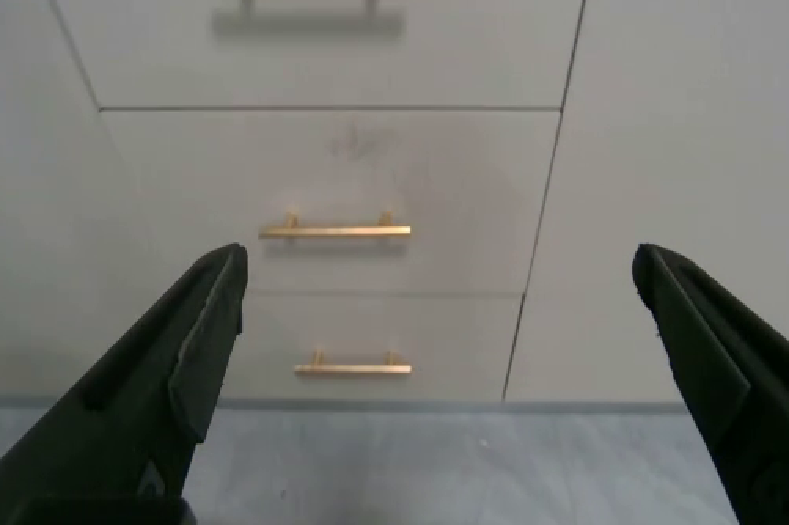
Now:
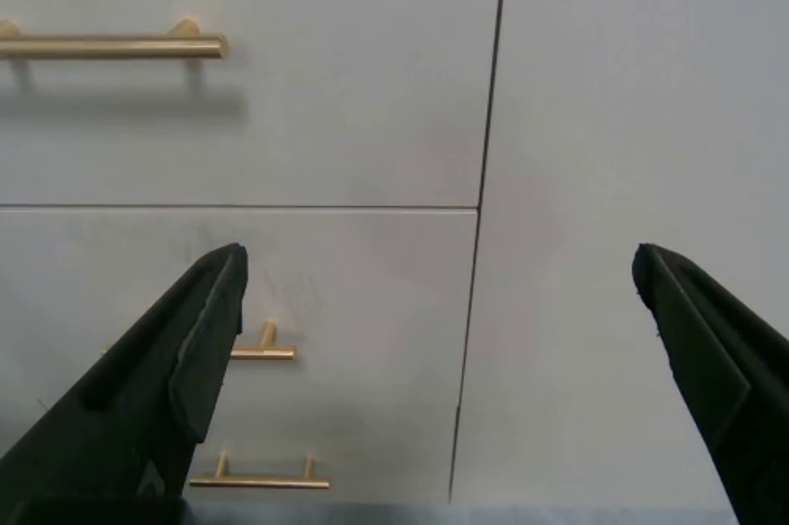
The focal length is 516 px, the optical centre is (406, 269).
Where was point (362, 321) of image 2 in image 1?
[464, 206]
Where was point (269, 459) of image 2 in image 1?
[358, 352]
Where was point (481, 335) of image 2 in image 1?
[553, 221]
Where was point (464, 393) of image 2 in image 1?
[531, 280]
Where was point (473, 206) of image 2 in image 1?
[557, 108]
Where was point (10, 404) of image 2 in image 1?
[160, 293]
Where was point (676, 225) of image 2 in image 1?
[707, 121]
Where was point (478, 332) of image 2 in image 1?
[551, 218]
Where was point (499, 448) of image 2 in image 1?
[550, 341]
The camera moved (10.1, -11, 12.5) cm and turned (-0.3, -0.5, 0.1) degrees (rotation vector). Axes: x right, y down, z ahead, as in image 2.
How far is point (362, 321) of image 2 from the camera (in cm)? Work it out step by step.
In image 1: (464, 206)
Lens distortion: small
With the camera's turn undone = (464, 206) rotated by (0.3, 0.5, -0.1) degrees = (468, 203)
Parallax in y = 203 - 321 = -118 px
Pixels from centre = 203 - 269 = -66 px
Depth = (focal length * move down - pixels from centre * move ahead) / parallax = (516 * (-11) - (-66) * 12.5) / (-118) = (-5676 - (-825)) / (-118) = -4851 / (-118) = 41.1 cm
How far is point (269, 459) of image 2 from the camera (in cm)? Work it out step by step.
In image 1: (358, 352)
Lens distortion: small
With the camera's turn undone = (358, 352) rotated by (0.3, 0.5, -0.1) degrees = (363, 349)
Parallax in y = 349 - 459 = -110 px
Pixels from centre = 349 - 269 = 80 px
Depth = (focal length * move down - pixels from centre * move ahead) / parallax = (516 * (-11) - 80 * 12.5) / (-110) = (-5676 - 1000) / (-110) = -6676 / (-110) = 60.7 cm
